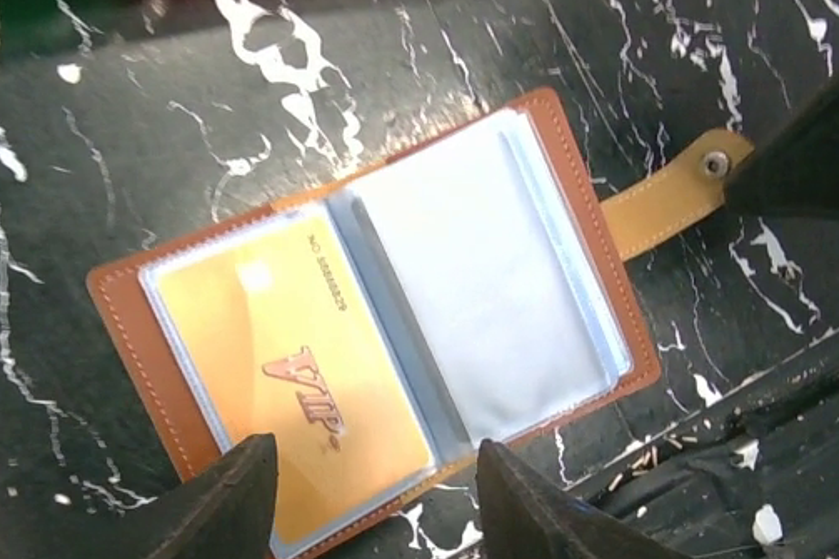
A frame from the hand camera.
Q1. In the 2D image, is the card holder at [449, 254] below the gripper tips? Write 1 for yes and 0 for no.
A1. 0

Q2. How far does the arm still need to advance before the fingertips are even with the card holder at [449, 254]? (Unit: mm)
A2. 77 mm

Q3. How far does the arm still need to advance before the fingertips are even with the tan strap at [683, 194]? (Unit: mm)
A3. 108 mm

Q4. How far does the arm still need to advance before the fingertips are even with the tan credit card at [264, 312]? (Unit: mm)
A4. 57 mm

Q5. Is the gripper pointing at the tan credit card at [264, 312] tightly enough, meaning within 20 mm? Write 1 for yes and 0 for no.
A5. 0

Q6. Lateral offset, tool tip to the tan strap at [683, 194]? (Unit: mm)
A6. right 104 mm

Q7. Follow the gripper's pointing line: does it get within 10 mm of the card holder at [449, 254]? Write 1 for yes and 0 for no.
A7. 0

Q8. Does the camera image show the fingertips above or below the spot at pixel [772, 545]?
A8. above

